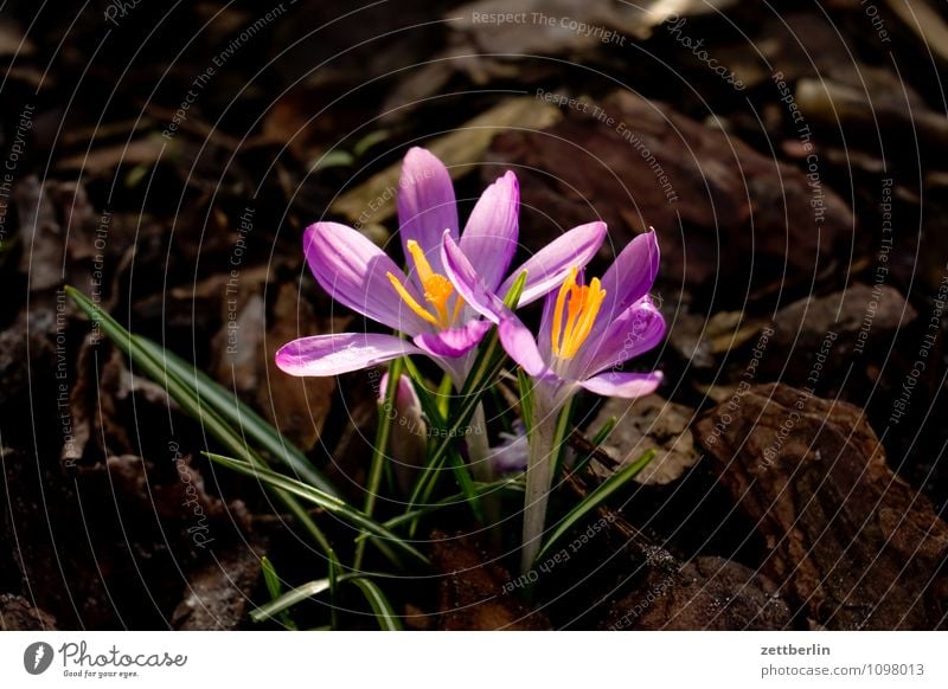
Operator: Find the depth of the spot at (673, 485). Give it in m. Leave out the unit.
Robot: 0.371
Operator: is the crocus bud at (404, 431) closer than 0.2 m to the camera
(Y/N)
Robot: N.
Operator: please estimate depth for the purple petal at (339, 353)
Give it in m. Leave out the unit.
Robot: 0.334
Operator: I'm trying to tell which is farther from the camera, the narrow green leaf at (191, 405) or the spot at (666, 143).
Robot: spot at (666, 143)
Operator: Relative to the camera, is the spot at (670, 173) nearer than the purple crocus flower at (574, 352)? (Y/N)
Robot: N.
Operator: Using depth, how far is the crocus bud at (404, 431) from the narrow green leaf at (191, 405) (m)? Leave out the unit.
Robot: 0.056
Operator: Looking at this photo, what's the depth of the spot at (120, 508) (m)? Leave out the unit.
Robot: 0.378
